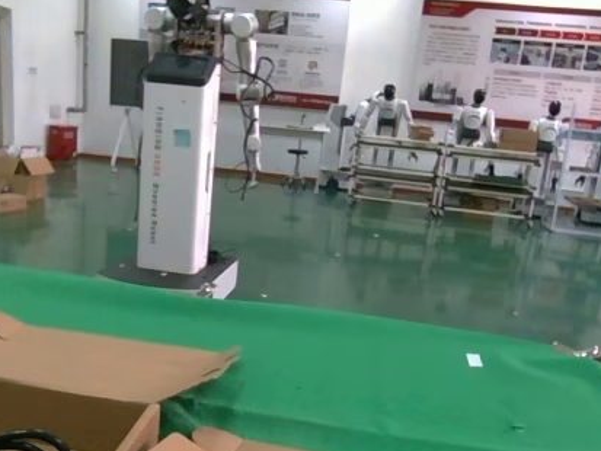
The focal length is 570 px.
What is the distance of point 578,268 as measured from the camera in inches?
173.77

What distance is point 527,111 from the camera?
630.0 cm

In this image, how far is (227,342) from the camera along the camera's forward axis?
2.255 feet

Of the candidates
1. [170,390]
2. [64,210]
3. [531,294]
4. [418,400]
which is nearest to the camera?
[170,390]

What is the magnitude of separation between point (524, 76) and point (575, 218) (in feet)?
5.291

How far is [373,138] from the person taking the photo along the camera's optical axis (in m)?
6.084

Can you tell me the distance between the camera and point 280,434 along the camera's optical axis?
493 mm

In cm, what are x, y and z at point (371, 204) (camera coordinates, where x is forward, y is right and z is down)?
(610.9, 74.5, -21.2)

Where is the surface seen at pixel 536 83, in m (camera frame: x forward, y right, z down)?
(6.267, 2.480, -1.484)

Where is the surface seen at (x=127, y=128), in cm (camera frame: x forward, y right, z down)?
(691.9, -209.4, -116.1)

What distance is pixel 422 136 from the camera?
6.162 m

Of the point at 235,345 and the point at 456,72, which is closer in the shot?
the point at 235,345

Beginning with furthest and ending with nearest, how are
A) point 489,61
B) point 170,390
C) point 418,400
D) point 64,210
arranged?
point 489,61 → point 64,210 → point 418,400 → point 170,390

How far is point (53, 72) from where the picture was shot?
6756 mm

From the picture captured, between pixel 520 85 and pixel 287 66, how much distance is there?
251.0 cm

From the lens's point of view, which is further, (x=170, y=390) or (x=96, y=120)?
(x=96, y=120)

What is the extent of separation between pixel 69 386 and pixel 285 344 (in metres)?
0.292

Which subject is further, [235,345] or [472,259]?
[472,259]

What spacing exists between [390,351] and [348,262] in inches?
134.02

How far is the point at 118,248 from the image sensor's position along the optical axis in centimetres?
396.8

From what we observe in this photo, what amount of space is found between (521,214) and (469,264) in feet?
6.505

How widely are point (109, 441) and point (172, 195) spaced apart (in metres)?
2.204

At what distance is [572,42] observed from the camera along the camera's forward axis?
20.167 feet
